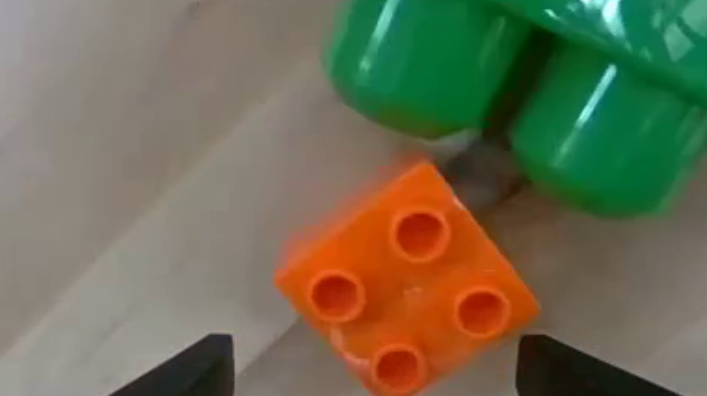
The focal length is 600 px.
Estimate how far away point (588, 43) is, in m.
0.075
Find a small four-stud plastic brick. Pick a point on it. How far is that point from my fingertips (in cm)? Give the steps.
Where the fingertips would meet: pixel (379, 358), depth ≈ 11.0 cm
Small four-stud plastic brick: pixel (406, 285), depth ≈ 9.8 cm
Ahead = object depth - fingertip depth = 9.8 - 11.0 = -1.2 cm
Right of the fingertips ≈ 0.3 cm
Down from the fingertips ≈ -1.4 cm
Straight-line distance = √(ahead² + right² + down²) = √((-1.2)² + 0.3² + (-1.4)²) = 1.9 cm
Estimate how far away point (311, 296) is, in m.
0.097
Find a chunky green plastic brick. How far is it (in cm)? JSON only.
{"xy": [598, 41], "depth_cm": 7.5}
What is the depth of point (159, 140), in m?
0.113
